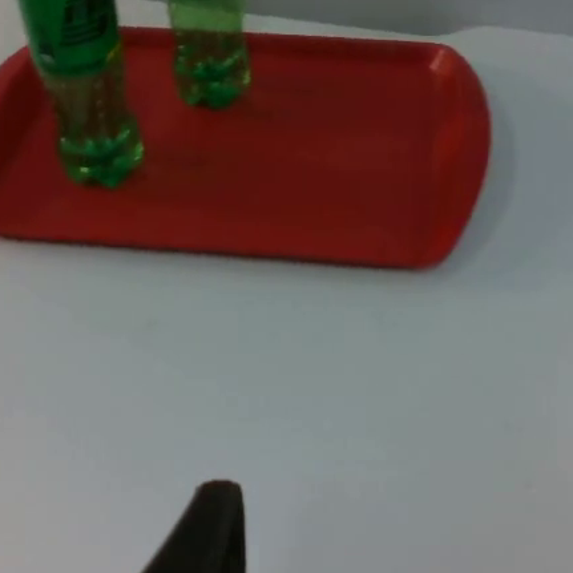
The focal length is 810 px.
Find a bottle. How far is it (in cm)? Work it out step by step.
Location: (65, 4)
Edge pixels: (44, 82), (123, 68)
Span in pixels = √((123 − 44)² + (82 − 68)²) = 80 px
Physical span ≈ 5.1 cm
Distance from the camera = focal length × physical span / span in pixels = 810 × 5.1 / 80 = 51.6 cm
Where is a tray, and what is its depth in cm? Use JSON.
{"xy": [350, 157], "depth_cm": 60.5}
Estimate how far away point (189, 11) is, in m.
0.586
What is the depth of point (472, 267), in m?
0.532
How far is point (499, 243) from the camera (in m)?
0.545
